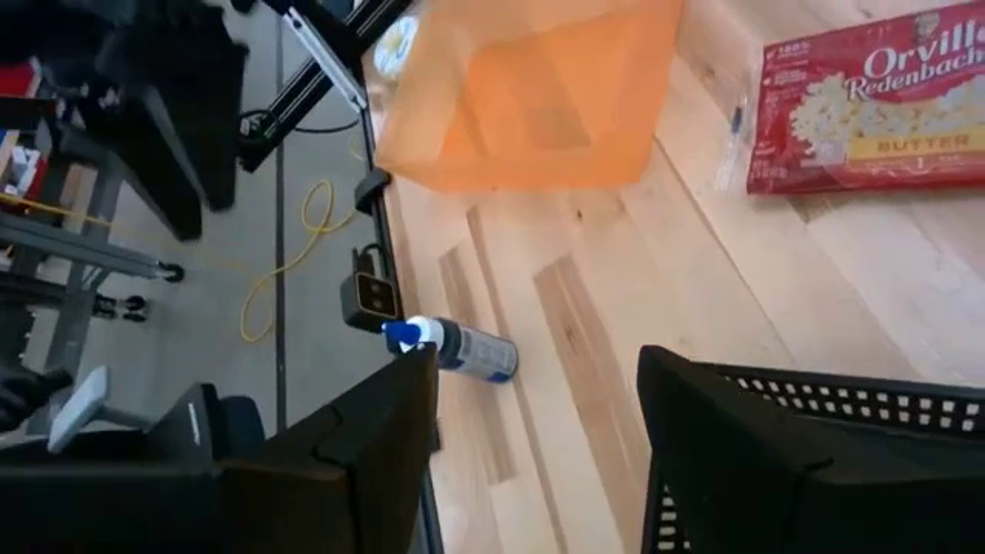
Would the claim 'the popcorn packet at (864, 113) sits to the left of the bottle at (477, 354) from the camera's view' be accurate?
no
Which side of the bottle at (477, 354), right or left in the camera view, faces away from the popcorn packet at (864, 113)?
left
